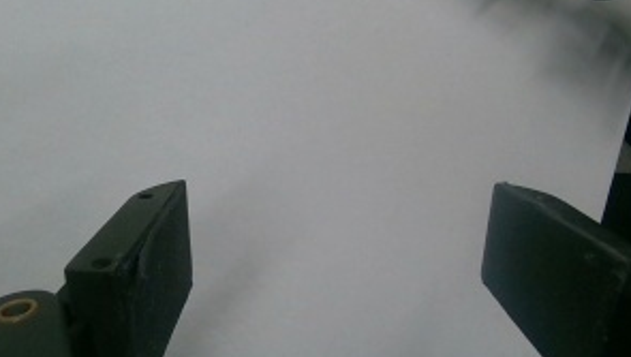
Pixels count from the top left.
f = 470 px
Kindly provide the distance between point (531, 75) and point (287, 214).
A) 39.2 centimetres
B) 11.1 centimetres
C) 20.8 centimetres

C)

Relative to the camera, is point (210, 28) nearer than point (287, 214)?
A) No
B) Yes

A)

Give the depth of point (531, 75) relative to the camera.
A) 5.5 centimetres
B) 17.1 centimetres
C) 9.7 centimetres
D) 30.3 centimetres

D)

Would you say point (41, 321) is behind point (471, 216), depth-wise, from the camera's view?
A) Yes
B) No

B)

